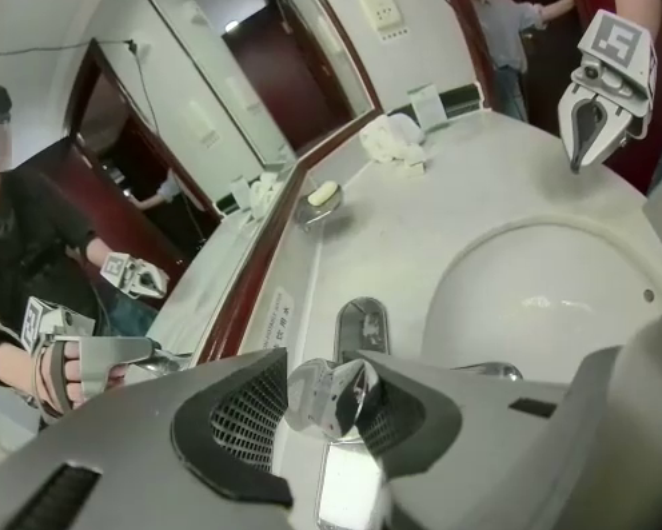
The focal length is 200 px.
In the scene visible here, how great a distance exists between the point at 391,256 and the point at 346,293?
8.8 cm

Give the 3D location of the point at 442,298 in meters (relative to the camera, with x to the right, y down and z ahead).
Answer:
(0.139, 0.043, 0.238)

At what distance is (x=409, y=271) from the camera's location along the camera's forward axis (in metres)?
0.272

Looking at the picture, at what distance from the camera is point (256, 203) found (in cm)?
65.1

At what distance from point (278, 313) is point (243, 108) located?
72.2cm

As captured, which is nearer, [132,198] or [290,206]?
[290,206]

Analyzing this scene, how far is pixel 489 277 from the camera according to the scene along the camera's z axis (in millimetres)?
230

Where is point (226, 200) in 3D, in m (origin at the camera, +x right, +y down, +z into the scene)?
(-0.496, -0.300, 0.850)

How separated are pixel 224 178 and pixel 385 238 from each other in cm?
77.9

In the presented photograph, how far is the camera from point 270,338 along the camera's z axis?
21.7 cm

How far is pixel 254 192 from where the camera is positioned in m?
0.666

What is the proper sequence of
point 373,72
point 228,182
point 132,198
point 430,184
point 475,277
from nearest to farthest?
point 475,277 < point 430,184 < point 373,72 < point 228,182 < point 132,198

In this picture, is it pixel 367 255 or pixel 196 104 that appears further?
pixel 196 104

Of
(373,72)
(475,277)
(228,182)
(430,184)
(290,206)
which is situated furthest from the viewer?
(228,182)

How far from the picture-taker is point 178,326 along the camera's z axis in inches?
16.92

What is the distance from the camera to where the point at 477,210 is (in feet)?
0.926

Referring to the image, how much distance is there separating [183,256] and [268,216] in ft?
5.018

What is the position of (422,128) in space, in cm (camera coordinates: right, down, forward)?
(30.3, -42.9, 54.0)

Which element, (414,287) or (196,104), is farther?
(196,104)

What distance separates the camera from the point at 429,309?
22.8 cm

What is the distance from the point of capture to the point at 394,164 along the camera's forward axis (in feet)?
1.616

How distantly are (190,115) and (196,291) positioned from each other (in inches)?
27.25

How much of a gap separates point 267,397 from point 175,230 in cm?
166.8
